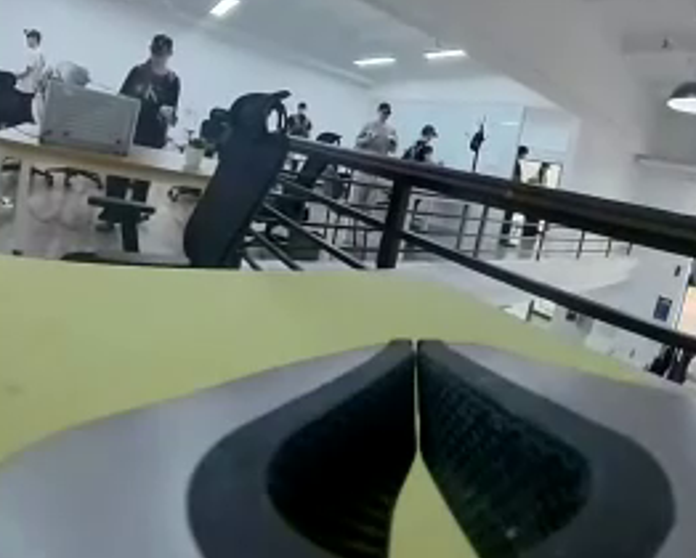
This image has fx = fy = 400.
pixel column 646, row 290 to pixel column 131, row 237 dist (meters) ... 7.51
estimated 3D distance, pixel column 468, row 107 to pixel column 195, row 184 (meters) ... 4.39
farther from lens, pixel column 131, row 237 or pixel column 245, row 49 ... pixel column 245, row 49
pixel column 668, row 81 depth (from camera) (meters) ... 4.16
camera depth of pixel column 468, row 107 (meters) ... 4.98
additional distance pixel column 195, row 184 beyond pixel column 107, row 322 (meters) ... 1.35
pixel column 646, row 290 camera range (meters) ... 6.03
